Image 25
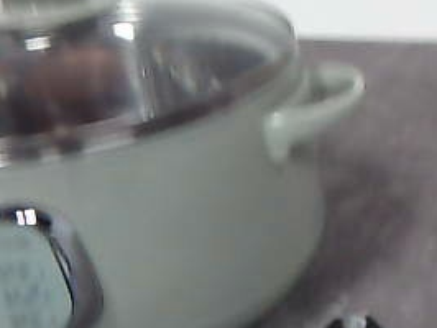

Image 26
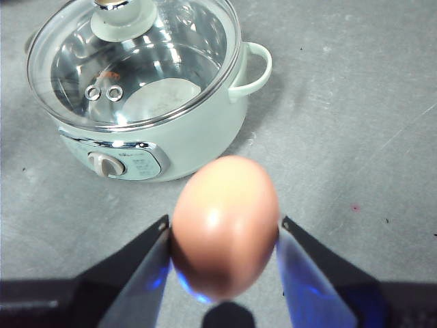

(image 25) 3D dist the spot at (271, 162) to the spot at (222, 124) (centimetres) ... 4
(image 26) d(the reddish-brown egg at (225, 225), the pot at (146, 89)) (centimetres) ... 40
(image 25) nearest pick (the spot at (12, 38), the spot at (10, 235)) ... spot at (10, 235)
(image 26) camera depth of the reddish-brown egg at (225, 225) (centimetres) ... 10
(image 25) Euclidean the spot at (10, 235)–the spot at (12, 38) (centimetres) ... 12
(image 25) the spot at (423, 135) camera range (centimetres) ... 58
